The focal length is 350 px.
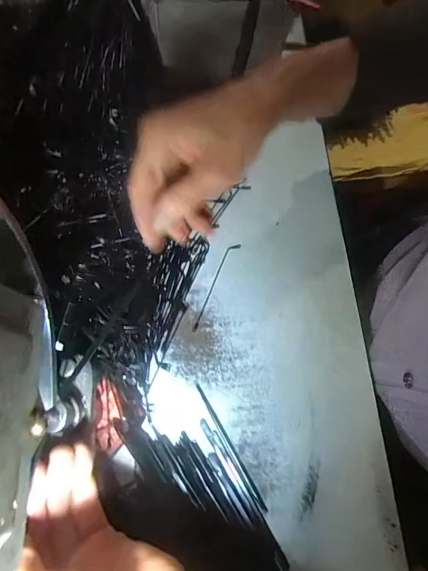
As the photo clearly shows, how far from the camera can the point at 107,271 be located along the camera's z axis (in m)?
0.291

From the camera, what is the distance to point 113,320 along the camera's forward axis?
0.917 ft

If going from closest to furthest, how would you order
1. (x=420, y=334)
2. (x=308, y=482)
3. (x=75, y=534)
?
(x=75, y=534) → (x=420, y=334) → (x=308, y=482)

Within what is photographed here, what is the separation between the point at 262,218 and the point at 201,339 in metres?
0.125

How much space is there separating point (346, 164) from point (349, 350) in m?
0.398

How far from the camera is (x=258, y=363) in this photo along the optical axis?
285mm

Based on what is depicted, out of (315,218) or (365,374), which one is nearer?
(365,374)

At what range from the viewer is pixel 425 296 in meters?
0.214

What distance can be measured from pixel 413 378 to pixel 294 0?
0.341 metres

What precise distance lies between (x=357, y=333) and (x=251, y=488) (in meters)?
0.146

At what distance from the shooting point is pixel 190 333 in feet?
0.953

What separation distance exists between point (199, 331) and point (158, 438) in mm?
87

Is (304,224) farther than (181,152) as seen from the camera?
Yes

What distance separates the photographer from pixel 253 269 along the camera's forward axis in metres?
0.310

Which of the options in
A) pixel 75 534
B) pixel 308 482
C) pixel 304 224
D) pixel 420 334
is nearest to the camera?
pixel 75 534

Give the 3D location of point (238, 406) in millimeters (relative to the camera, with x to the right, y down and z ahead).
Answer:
(19, 95, 274)

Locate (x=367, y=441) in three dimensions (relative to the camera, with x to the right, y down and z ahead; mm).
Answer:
(116, 118, 264)

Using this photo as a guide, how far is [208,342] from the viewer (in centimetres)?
28.9

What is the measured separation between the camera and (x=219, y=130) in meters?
0.214

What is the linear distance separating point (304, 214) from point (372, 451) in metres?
0.204

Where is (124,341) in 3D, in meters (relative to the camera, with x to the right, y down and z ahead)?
(-0.071, 0.045, 0.277)

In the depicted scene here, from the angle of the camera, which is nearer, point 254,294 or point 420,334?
point 420,334

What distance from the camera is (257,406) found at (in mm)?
275
